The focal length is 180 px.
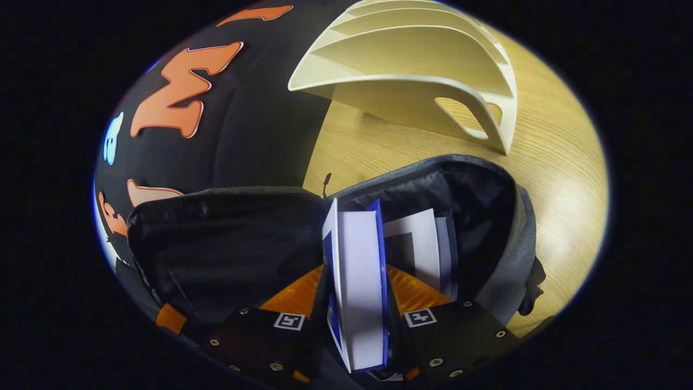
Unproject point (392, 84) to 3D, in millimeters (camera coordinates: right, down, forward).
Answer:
(32, -93, 95)

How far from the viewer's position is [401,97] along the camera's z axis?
0.398 ft

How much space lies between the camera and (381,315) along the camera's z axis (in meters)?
0.087

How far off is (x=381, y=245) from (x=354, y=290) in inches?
1.51

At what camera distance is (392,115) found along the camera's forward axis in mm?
212

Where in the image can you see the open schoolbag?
(476, 216)

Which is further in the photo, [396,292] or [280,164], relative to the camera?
[280,164]

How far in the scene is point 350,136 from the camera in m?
0.380

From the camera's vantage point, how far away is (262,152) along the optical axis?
474 millimetres

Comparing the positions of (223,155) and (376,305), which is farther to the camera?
(223,155)

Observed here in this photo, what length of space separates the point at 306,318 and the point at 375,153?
0.302m

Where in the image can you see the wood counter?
(563, 179)

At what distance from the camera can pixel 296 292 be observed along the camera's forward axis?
91mm

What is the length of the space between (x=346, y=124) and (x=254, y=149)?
0.954ft

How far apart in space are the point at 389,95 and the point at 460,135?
114 mm

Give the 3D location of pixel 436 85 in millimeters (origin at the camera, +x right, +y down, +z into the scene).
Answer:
(53, -76, 70)

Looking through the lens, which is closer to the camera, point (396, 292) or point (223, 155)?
point (396, 292)

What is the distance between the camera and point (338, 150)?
416 mm

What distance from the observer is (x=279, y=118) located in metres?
0.447
